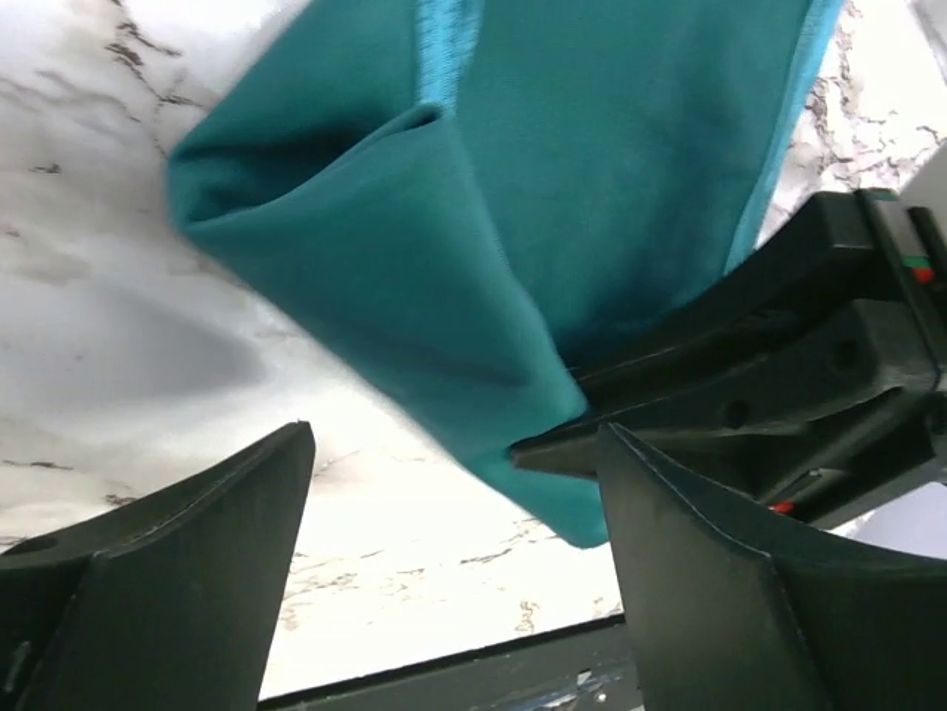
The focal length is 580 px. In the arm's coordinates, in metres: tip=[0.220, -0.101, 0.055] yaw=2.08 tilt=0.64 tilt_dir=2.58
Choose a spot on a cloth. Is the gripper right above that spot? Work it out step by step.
Cloth: at (468, 237)
Spot straight below the gripper: (395, 375)
Gap right in the image: about 0.012 m
Gap up in the image: about 0.047 m
Image right, in the arm's axes = (cos(yaw), sin(yaw)) = (cos(2.08), sin(2.08)) = (-0.487, 0.873)
Image up, in the arm's axes = (-sin(yaw), cos(yaw)) = (-0.873, -0.487)
Move = gap right * image right + gap up * image up = 0.012 * (-0.487, 0.873) + 0.047 * (-0.873, -0.487) = (-0.047, -0.012) m
Goal = tip + move = (0.220, -0.101) + (-0.047, -0.012) = (0.173, -0.113) m
Distance to move = sqrt((-0.047)^2 + (-0.012)^2) = 0.049 m
Lined up (within 0.02 m)? 0.049 >= 0.02, so no
